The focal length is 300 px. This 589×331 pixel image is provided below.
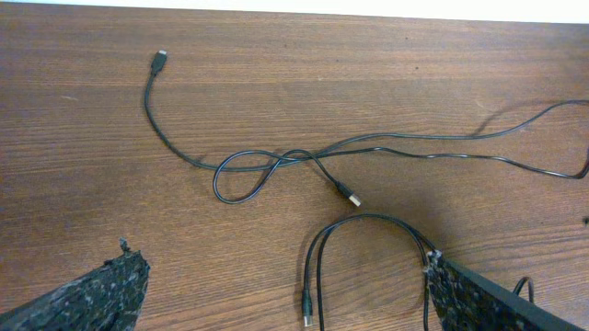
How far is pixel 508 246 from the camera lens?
1.052 ft

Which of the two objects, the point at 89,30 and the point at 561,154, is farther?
the point at 561,154

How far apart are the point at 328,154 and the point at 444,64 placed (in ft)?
0.887

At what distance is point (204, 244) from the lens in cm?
26.7

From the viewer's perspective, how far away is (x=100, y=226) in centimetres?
25.9

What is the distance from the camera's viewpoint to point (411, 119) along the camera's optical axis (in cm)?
39.0

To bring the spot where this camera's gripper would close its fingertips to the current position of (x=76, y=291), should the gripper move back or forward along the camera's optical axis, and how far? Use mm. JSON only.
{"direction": "back", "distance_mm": 29}

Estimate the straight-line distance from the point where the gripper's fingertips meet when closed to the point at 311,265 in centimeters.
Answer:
18.9

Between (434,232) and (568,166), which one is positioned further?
(568,166)

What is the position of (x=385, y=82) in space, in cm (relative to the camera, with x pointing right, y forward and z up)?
(12.5, 41.5, 11.7)

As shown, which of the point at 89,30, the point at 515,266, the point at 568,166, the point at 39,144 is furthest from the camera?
the point at 568,166

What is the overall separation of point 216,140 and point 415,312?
25.7 centimetres

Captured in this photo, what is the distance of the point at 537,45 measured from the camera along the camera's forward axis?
0.540 meters

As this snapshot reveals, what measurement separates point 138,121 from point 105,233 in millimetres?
122

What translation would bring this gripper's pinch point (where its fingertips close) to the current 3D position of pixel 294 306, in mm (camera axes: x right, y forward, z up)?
(0, 159, -87)

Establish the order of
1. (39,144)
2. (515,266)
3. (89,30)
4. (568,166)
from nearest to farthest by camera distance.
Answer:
(39,144) → (515,266) → (89,30) → (568,166)

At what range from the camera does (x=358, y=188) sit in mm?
323

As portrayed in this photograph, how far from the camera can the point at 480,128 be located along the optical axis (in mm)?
405

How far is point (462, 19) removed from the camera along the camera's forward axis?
0.537 meters

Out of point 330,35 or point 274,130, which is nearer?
point 274,130

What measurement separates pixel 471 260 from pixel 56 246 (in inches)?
15.17

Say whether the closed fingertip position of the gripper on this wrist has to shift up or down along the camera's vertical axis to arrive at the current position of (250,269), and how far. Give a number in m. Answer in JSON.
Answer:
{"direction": "down", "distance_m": 0.058}

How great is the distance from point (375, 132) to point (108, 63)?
0.327 meters

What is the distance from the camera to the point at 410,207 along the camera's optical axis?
32.4cm

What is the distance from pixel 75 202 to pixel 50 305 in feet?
0.823

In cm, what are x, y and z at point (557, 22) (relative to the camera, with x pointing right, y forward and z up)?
(52.7, 59.6, 28.9)

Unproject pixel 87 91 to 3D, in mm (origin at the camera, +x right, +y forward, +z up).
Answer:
(-226, 323, 82)
